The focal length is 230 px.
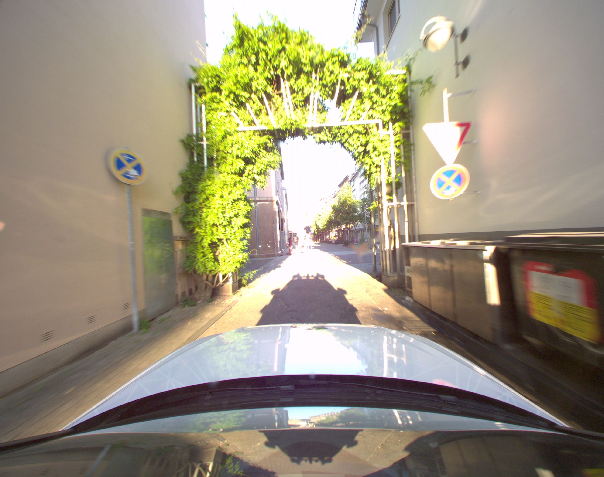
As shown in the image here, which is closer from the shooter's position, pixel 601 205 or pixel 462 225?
pixel 601 205

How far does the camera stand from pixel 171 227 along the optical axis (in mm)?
5758

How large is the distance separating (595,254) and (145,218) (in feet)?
19.8

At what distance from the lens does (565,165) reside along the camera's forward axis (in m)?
2.67

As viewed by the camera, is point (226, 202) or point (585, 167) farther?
point (226, 202)

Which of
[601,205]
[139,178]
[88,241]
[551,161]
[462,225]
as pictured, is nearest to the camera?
[601,205]

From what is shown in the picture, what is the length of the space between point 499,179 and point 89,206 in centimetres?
622

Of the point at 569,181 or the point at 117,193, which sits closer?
the point at 569,181

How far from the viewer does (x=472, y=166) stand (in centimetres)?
413

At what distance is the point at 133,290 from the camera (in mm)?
3889

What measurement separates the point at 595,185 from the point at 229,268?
624cm

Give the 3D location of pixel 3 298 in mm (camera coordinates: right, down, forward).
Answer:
(-3073, 608, 2291)

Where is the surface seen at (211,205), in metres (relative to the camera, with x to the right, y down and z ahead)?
(-2.52, -0.83, 6.03)

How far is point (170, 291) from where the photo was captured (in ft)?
16.6

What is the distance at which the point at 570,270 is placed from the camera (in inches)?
79.0

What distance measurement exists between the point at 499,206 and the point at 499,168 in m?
0.58

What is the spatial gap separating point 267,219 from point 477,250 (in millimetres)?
18754

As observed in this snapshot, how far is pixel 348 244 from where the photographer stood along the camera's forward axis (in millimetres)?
41125

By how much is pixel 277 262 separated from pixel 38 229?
1361 cm

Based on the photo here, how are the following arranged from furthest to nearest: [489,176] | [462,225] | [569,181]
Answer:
[462,225] > [489,176] > [569,181]

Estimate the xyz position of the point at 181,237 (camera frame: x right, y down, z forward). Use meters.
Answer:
(-3.06, 0.00, 5.55)

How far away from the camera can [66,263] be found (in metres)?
2.90

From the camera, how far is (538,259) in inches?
87.7
